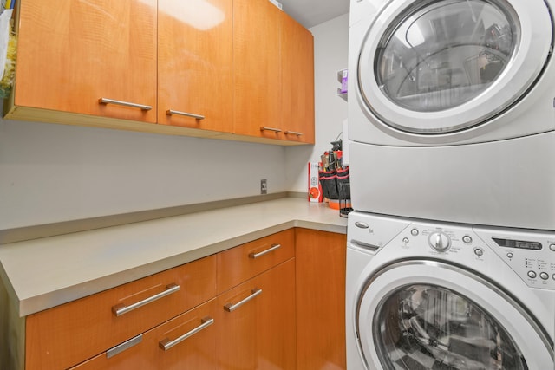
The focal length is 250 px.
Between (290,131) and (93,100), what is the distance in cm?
117

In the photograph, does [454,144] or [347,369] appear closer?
[454,144]

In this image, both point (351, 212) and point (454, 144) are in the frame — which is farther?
point (351, 212)

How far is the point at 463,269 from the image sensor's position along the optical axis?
76cm

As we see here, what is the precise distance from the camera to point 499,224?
75 cm

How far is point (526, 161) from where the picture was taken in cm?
71

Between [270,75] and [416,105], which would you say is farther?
[270,75]

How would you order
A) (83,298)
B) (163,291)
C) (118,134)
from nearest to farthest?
(83,298) → (163,291) → (118,134)

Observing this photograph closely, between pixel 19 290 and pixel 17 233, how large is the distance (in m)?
0.57

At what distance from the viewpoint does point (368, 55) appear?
0.95m

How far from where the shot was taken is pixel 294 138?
6.09 feet

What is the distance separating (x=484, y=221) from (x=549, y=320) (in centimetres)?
28

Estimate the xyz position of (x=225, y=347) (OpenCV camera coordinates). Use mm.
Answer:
(-197, 624, 967)

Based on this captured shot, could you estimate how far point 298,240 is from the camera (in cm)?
134

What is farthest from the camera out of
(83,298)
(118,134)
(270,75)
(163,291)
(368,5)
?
(270,75)

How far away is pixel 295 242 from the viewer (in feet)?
4.43

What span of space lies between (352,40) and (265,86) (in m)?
0.69

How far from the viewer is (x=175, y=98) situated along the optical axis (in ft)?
3.71

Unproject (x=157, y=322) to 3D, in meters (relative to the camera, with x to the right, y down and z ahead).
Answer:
(-0.36, 0.41, 0.76)

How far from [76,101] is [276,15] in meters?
1.35

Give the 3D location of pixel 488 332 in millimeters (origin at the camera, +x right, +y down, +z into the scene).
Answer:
(648, 452, 776)

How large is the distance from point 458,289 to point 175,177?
140 centimetres

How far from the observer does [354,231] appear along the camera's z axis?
101 cm
